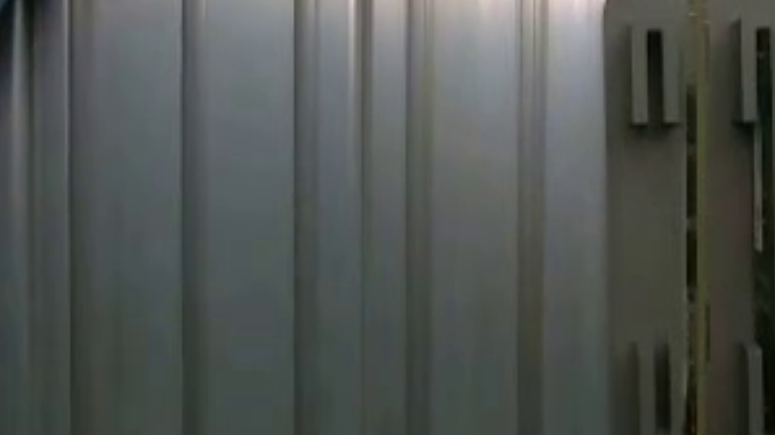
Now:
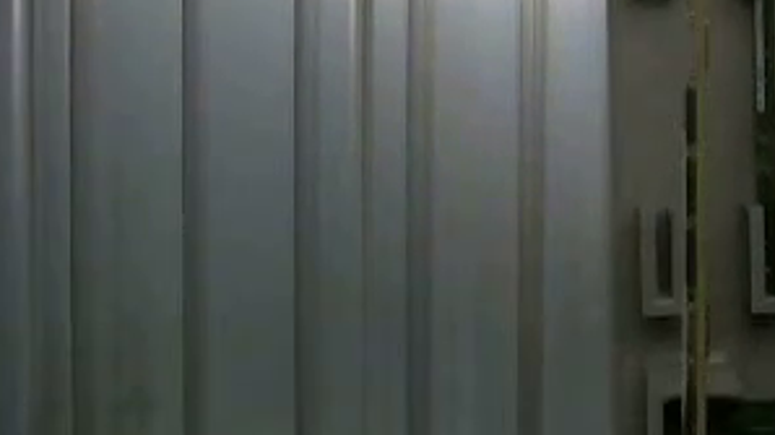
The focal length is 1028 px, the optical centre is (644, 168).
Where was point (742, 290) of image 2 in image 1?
[740, 428]
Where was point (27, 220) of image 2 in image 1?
[27, 351]
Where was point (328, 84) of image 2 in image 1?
[327, 216]
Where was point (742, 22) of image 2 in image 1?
[740, 161]
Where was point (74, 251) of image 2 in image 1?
[74, 382]
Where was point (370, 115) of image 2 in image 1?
[369, 247]
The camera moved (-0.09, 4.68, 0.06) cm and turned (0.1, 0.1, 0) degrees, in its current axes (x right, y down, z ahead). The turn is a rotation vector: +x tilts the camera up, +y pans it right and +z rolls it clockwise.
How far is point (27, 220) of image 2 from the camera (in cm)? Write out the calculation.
Match in image 1: (27, 351)
Lens distortion: too large to triangulate
Depth by eye ~ 35.7 cm
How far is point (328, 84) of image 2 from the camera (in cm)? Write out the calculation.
Match in image 1: (327, 216)
Lens distortion: small
Without the rotation = (327, 216) rotated by (-0.1, -0.1, 0) degrees = (325, 218)
Shift in y = 218 - 84 = 134 px
Pixels from centre = 218 - 168 = 50 px
Depth = (focal length * move down - pixels from centre * move ahead) / shift = (1028 * 4.68 - 50 * 0.06) / 134 = (4811.04 - 3) / 134 = 4808.04 / 134 = 35.9 cm
